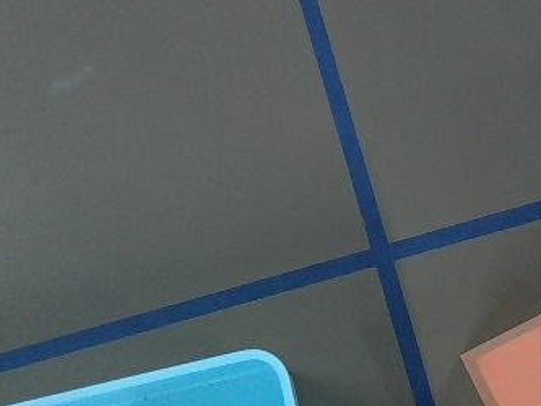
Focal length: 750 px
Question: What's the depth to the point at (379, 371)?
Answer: 39.7 centimeters

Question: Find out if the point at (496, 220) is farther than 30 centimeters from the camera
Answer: Yes

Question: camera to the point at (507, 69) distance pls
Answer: 41.6 centimeters

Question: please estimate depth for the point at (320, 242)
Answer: 41.3 centimeters

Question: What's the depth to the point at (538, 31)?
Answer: 41.7 centimeters

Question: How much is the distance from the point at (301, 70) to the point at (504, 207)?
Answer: 13.6 centimeters

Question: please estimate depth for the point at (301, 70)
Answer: 42.9 centimeters

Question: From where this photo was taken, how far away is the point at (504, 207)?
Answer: 40.4 centimeters

